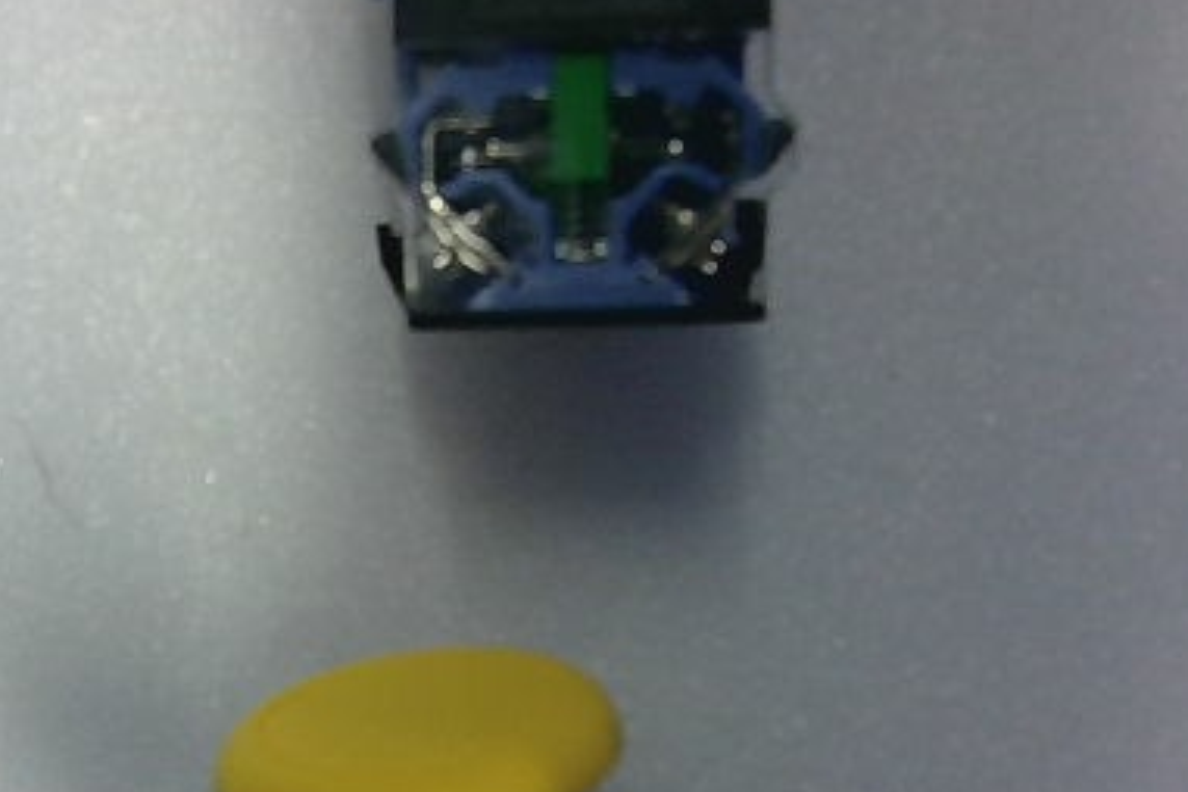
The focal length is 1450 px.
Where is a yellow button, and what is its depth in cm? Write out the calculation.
Location: (434, 749)
Endpoints: (218, 781), (619, 726)
Apparent size = √((619 − 218)² + (781 − 726)²) = 405 px
Real size ≈ 4.2 cm
Distance from the camera = focal length × real size ÷ apparent size = 1450 × 4.2 ÷ 405 = 15.0 cm
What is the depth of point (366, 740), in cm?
15.0
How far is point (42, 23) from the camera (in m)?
0.16
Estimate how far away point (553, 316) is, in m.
0.14
